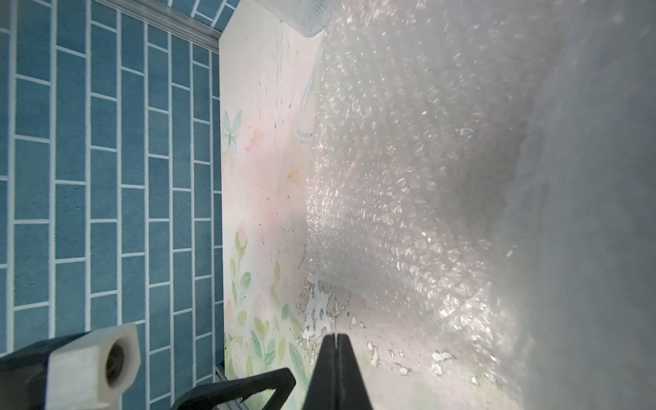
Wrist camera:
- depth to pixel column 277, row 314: 335 millimetres
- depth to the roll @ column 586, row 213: 112 millimetres
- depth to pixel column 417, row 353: 177 millimetres
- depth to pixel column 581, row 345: 113 millimetres
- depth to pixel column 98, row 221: 415 millimetres
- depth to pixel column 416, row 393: 178 millimetres
